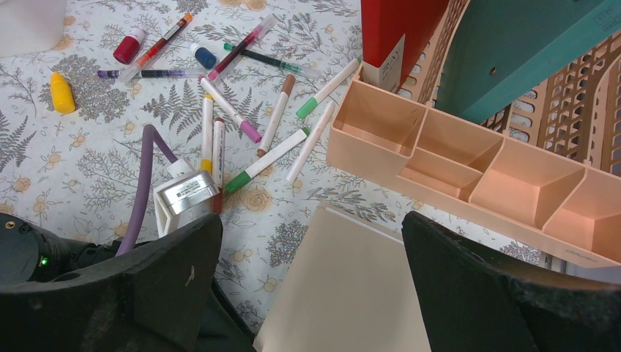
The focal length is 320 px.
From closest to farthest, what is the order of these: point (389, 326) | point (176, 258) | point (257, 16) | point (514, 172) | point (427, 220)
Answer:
point (176, 258), point (427, 220), point (389, 326), point (514, 172), point (257, 16)

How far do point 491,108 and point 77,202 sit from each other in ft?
1.52

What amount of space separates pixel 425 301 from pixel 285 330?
234 millimetres

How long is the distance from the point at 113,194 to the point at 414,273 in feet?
1.21

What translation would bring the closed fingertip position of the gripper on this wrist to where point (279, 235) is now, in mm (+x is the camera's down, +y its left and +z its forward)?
(45, 38, 211)

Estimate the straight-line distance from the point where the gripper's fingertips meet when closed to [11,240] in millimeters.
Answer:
176

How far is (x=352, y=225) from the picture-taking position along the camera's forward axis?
0.36m

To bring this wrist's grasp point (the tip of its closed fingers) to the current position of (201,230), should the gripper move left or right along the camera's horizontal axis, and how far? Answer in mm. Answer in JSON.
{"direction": "left", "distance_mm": 43}

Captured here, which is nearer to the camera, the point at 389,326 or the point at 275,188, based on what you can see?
the point at 389,326

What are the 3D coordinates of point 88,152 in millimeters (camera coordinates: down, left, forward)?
(-33, 278, 388)

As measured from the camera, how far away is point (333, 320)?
0.32 m

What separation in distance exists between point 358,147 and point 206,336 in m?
0.22

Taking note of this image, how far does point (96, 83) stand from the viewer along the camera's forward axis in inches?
16.61

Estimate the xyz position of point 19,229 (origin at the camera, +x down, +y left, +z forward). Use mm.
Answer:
(29, 172, 184)

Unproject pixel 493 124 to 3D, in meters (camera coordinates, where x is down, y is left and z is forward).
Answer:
(-0.061, -0.197, 0.345)

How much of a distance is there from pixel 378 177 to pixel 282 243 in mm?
133

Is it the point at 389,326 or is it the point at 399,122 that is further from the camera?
the point at 399,122

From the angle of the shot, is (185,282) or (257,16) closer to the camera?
(185,282)

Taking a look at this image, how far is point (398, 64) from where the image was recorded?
1.231ft

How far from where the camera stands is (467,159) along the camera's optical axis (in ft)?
1.18

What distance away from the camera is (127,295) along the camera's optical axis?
0.245 ft

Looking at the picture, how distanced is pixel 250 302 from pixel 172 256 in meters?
0.26

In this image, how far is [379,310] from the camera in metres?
0.33

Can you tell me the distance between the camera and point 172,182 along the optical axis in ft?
0.85

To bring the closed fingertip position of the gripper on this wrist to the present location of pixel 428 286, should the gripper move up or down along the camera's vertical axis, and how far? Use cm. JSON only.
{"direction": "down", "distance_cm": 2.1}

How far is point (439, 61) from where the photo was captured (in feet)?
1.23

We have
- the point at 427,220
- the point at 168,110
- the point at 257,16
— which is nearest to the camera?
the point at 427,220
